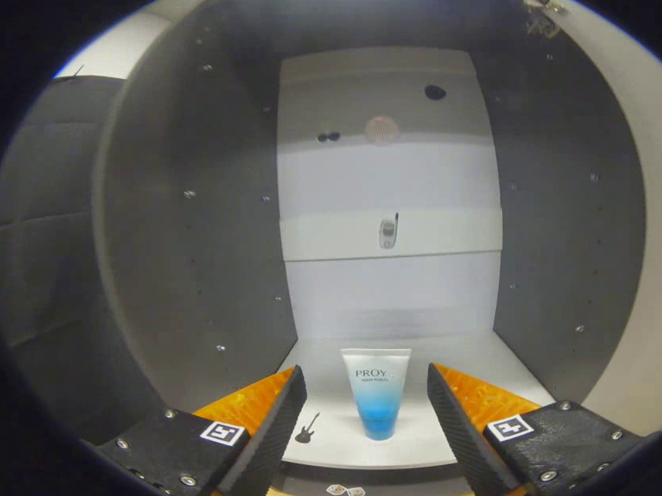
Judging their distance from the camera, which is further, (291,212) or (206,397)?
(291,212)

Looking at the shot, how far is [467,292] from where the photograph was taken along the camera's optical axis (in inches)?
14.37

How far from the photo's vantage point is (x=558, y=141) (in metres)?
0.164

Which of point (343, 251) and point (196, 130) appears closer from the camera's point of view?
point (196, 130)

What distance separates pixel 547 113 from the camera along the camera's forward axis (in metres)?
0.167

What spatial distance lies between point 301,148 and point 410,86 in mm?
216

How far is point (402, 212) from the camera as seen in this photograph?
0.367 metres

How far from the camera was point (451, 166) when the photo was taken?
1.128ft

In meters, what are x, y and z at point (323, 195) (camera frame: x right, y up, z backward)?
(-0.013, 0.091, -0.384)

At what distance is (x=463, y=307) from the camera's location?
1.211 ft

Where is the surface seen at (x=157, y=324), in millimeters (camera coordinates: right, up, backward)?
(-128, -59, -149)

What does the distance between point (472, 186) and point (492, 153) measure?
79 millimetres

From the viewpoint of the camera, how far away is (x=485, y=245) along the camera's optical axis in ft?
1.143

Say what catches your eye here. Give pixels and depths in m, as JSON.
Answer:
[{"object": "small black guitar-shaped sticker", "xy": [306, 431], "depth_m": 0.208}, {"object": "metal clip", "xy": [388, 232], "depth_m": 0.374}, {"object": "white-to-blue tube", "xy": [375, 393], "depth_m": 0.167}]

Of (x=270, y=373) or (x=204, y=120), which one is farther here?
(x=270, y=373)

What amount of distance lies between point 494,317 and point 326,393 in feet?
1.004

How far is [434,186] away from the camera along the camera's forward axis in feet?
1.158

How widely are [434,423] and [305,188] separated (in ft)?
1.286
